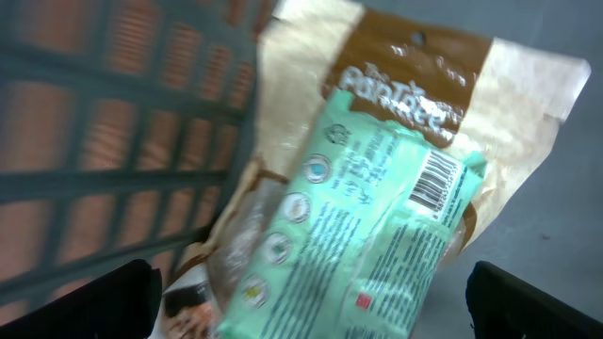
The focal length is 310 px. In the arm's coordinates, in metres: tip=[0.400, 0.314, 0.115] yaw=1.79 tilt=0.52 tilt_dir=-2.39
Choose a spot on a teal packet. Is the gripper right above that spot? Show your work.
Teal packet: at (335, 282)
Where the gripper would land: (324, 249)
Gap right in the image ≈ 0.005 m
Gap up in the image ≈ -0.013 m
Image right, in the arm's axes = (cos(yaw), sin(yaw)) = (cos(1.79), sin(1.79)) = (-0.217, 0.976)
Image up, in the arm's axes = (-sin(yaw), cos(yaw)) = (-0.976, -0.217)
Move = gap right * image right + gap up * image up = 0.005 * (-0.217, 0.976) + (-0.013) * (-0.976, -0.217) = (0.012, 0.008) m
New position = tip + move = (0.400, 0.314) + (0.012, 0.008) = (0.412, 0.322) m
Distance to move = sqrt(0.012^2 + 0.008^2) = 0.014 m
Lined up (within 0.02 m)? 0.014 < 0.02, so yes
